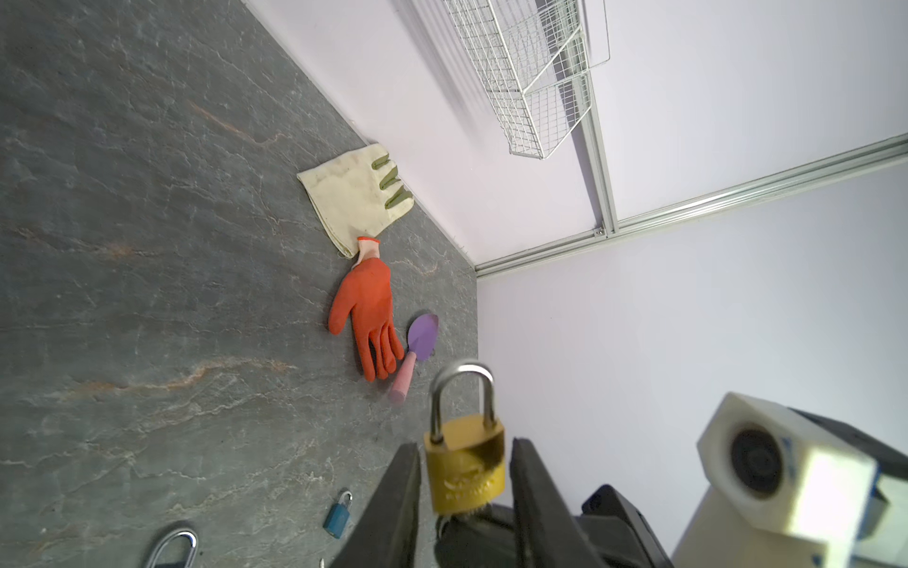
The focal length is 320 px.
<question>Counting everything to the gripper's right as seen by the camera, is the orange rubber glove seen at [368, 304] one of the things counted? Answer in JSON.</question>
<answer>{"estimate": "no"}</answer>
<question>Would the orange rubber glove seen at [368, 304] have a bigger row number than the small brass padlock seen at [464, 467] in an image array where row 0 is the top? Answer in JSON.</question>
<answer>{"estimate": "no"}</answer>
